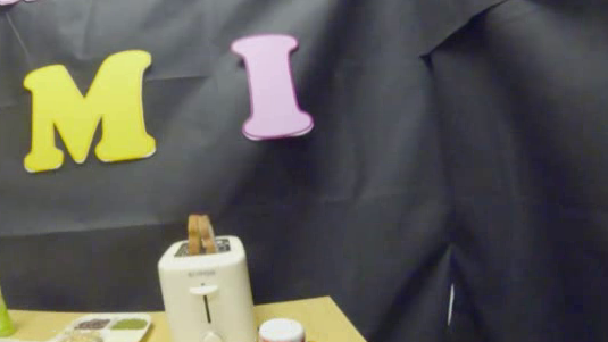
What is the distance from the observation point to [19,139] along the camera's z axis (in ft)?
2.319

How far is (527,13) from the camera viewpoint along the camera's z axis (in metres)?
0.494

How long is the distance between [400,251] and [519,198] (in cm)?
34.8

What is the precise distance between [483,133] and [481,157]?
0.059 meters

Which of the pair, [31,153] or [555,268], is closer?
[555,268]

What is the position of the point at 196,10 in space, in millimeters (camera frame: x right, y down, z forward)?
(-278, -500, 863)

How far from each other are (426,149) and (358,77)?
0.269m

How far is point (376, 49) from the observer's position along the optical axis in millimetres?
926

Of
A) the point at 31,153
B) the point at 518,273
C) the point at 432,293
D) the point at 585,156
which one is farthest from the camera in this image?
the point at 432,293

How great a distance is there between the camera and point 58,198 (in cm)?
71.4

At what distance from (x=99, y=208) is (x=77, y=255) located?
13.8 centimetres

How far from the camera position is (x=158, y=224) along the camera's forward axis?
2.485ft

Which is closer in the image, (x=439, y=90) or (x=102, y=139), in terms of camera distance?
(x=102, y=139)

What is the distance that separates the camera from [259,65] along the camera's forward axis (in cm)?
85.4

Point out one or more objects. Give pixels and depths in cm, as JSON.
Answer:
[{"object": "small white dish", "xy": [116, 333], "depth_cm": 48.9}, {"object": "white toaster", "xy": [206, 298], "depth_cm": 42.5}]

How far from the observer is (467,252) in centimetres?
77.6

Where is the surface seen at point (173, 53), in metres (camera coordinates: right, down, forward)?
(-0.318, -0.342, 0.831)

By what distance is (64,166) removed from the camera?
0.730m
